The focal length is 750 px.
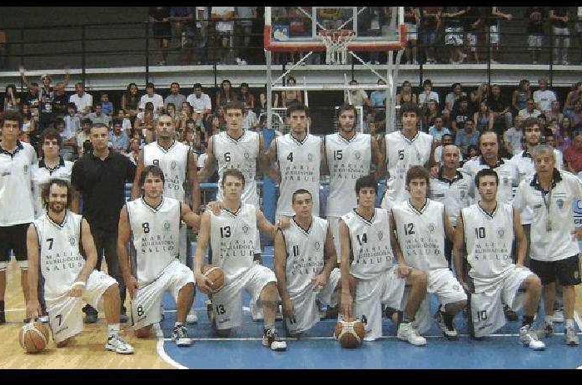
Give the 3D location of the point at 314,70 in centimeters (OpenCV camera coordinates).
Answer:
(51, -266, 1619)

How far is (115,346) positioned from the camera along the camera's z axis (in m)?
6.36

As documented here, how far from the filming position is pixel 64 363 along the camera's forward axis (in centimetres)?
599

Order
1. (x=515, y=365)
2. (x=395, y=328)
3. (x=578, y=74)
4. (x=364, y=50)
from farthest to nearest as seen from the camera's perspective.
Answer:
1. (x=578, y=74)
2. (x=364, y=50)
3. (x=395, y=328)
4. (x=515, y=365)

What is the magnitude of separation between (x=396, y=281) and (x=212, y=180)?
248 inches

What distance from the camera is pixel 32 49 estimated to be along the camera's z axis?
21.4 meters

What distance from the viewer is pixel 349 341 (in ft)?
21.0

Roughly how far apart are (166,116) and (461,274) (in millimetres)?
3230

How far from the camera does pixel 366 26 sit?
33.5ft

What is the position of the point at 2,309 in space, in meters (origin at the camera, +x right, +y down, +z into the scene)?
(-2.88, 1.18, 7.49)

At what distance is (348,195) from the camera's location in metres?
7.80

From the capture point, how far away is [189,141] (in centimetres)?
1394

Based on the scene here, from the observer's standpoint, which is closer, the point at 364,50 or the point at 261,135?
the point at 261,135

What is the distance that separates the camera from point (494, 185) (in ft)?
22.0

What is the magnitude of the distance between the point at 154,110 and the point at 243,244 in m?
9.42

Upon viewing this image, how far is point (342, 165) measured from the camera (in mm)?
7757

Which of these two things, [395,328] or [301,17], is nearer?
[395,328]

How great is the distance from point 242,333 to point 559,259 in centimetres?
297

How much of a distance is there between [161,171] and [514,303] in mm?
3456

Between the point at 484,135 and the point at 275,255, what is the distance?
242 cm

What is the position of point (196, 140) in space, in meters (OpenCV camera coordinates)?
(-1.76, -0.98, 13.93)

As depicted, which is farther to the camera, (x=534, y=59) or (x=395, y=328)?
(x=534, y=59)

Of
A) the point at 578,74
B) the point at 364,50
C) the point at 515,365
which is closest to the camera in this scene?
the point at 515,365
